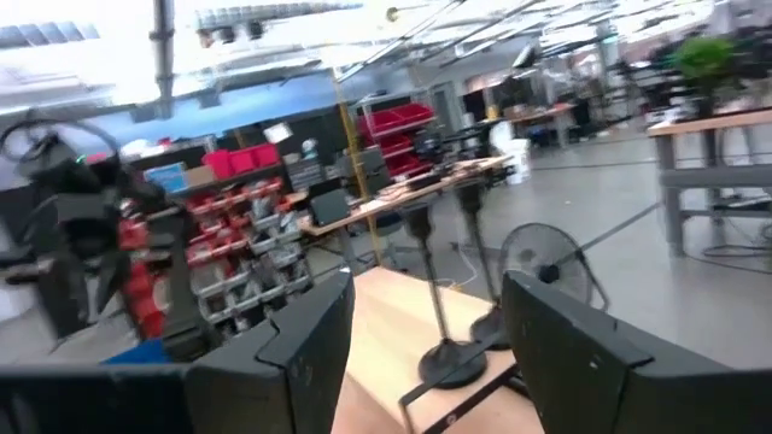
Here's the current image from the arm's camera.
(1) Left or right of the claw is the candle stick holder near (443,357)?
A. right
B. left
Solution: A. right
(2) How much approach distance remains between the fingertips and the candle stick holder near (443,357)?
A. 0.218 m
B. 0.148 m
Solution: A. 0.218 m
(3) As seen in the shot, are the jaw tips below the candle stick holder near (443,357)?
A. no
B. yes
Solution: A. no
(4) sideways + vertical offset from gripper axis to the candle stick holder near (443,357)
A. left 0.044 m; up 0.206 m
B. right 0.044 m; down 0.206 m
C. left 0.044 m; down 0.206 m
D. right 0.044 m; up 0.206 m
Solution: B. right 0.044 m; down 0.206 m
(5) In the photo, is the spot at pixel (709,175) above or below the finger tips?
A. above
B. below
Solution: A. above
